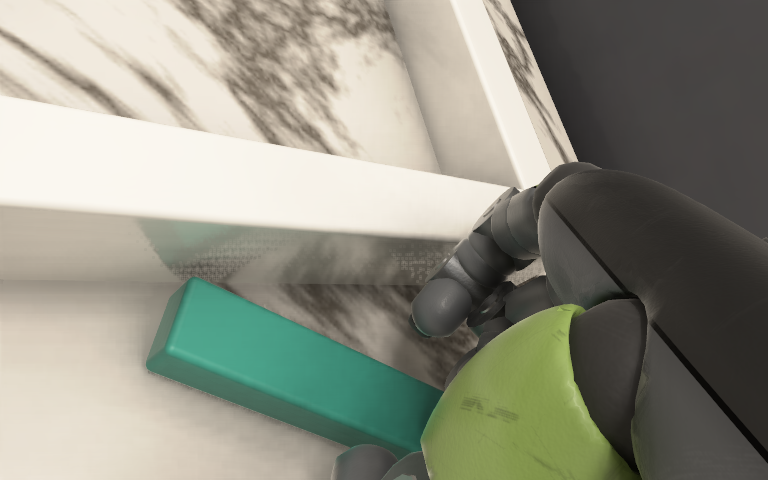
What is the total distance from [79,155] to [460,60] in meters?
0.175

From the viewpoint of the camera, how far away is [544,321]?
0.303ft

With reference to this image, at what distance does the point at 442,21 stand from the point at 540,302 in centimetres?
16.1

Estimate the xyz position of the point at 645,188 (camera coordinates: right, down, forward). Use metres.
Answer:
(0.045, -0.009, 0.111)

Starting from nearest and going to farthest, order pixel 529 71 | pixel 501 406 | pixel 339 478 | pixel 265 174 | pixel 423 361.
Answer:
1. pixel 501 406
2. pixel 339 478
3. pixel 265 174
4. pixel 423 361
5. pixel 529 71

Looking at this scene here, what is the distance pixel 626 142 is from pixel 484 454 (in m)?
0.326

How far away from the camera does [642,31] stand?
0.372 metres

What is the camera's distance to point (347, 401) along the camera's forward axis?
170 mm

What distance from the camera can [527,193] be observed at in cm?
14.8

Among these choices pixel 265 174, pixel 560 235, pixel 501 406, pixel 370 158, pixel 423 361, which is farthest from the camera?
pixel 370 158

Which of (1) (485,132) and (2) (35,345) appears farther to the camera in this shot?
(1) (485,132)

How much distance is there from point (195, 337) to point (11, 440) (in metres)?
0.041

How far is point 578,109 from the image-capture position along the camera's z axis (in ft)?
1.315

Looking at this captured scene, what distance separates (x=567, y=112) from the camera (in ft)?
1.334

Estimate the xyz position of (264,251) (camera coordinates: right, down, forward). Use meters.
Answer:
(-0.031, 0.003, 0.167)

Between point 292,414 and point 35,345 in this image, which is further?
point 292,414

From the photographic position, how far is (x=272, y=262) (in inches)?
6.92

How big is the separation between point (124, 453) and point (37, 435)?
1.8 centimetres

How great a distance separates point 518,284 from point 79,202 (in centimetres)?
18.8

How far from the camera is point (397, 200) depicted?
0.617 feet

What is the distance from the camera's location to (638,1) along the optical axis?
1.230 ft

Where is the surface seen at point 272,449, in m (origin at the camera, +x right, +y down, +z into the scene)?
(-0.029, 0.054, 0.167)

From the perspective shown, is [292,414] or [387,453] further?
[292,414]
